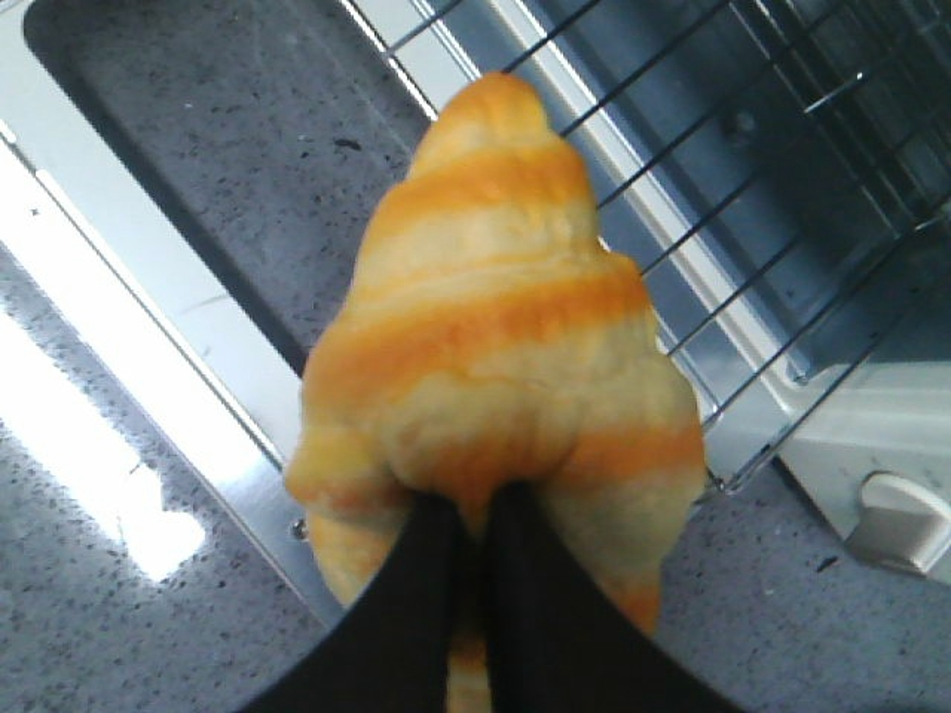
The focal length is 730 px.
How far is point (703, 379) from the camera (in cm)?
26.5
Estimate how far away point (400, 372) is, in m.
0.121
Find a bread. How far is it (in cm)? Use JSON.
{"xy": [486, 357], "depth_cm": 12.1}
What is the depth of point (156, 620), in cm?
24.3
